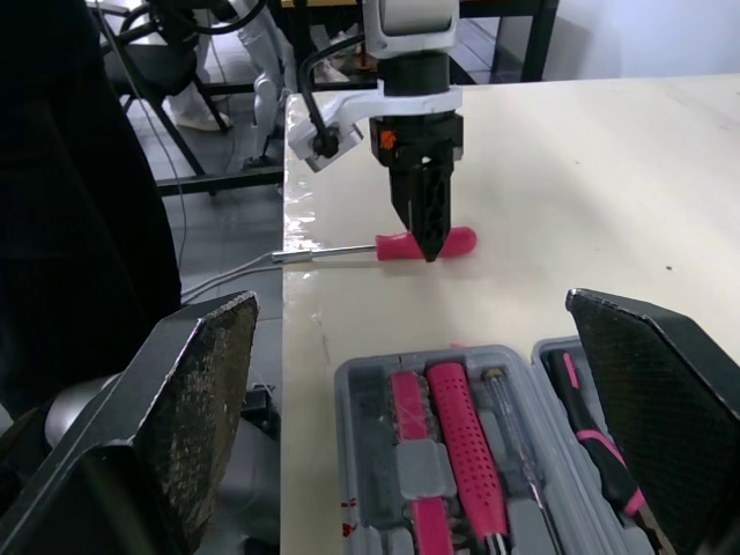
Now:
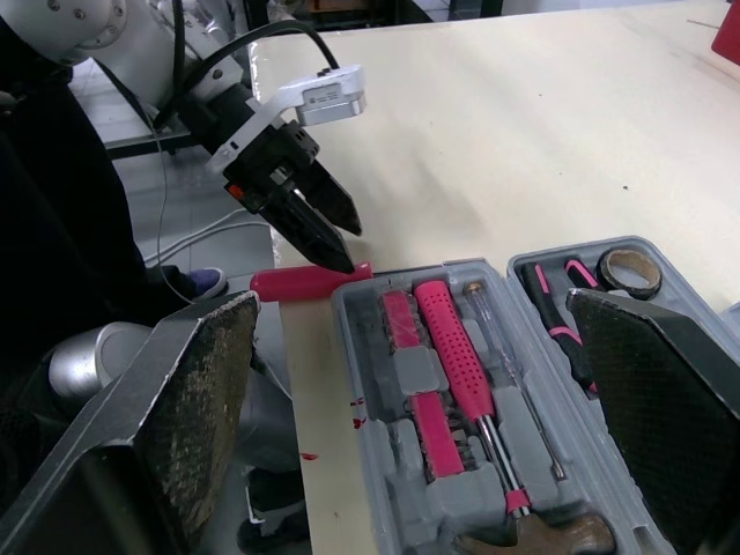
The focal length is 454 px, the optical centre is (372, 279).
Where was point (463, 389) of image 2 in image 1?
[472, 497]
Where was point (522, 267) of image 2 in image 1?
[549, 354]
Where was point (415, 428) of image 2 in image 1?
[413, 542]
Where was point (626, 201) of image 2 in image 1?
[670, 284]
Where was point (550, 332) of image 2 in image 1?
[578, 435]
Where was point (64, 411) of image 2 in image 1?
hidden
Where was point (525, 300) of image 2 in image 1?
[550, 393]
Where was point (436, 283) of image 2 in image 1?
[452, 366]
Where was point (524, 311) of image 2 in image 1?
[549, 407]
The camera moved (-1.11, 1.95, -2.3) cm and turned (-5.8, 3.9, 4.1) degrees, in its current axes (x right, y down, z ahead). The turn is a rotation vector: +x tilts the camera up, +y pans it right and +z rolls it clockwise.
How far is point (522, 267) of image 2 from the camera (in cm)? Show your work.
Same point in image 1: (549, 354)
Lens distortion: small
Corrected for the turn = (549, 354) rotated by (5.8, -3.9, -4.1) degrees = (516, 295)
Disparity in y = 295 - 267 = 28 px
Pixels from centre = 295 - 279 = 16 px
Depth = (focal length · move down - pixels from centre · move ahead) / disparity = (454 · 1.95 - 16 · (-2.3)) / 28 = (885.3 - (-36.8)) / 28 = 922.1 / 28 = 32.9 cm
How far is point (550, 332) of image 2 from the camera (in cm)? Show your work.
Same point in image 1: (578, 435)
Lens distortion: small
Corrected for the turn = (578, 435) rotated by (5.8, -3.9, -4.1) degrees = (545, 369)
Disparity in y = 369 - 332 = 37 px
Pixels from centre = 369 - 279 = 90 px
Depth = (focal length · move down - pixels from centre · move ahead) / disparity = (454 · 1.95 - 90 · (-2.3)) / 37 = (885.3 - (-207)) / 37 = 1092.3 / 37 = 29.5 cm
